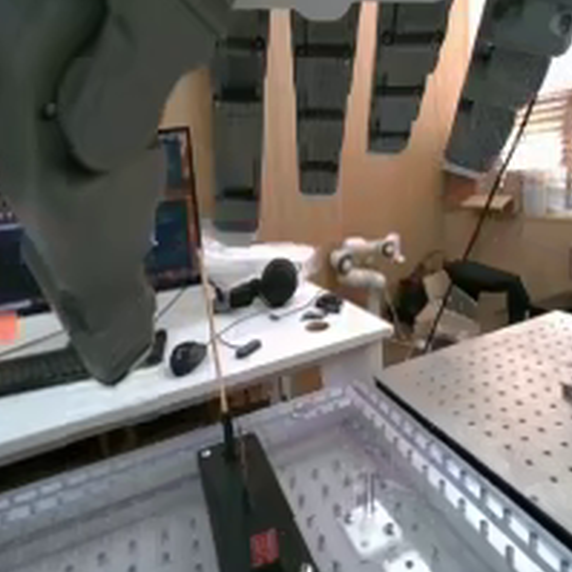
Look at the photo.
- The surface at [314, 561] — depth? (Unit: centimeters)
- From the lens, the surface at [314, 561] is about 29.7 centimeters away.
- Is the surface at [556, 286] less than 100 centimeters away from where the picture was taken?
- No
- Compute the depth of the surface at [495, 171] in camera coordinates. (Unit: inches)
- The distance from the camera to the surface at [495, 171] is 115.9 inches.
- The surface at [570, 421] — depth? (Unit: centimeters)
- The surface at [570, 421] has a depth from the camera of 41.8 centimeters.
